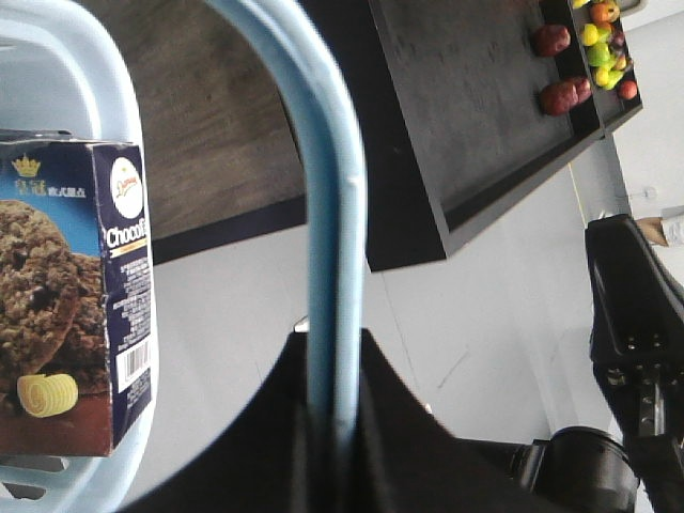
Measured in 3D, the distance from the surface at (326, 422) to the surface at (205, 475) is 2.4 cm.
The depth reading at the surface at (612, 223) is 27.6 cm.
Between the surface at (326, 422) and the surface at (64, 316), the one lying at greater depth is the surface at (64, 316).
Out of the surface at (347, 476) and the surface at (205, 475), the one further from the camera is the surface at (347, 476).
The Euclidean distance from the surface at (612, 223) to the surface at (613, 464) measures 18.9 cm.
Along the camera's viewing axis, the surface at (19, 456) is 23.8 cm out.
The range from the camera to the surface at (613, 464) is 36.1 cm.
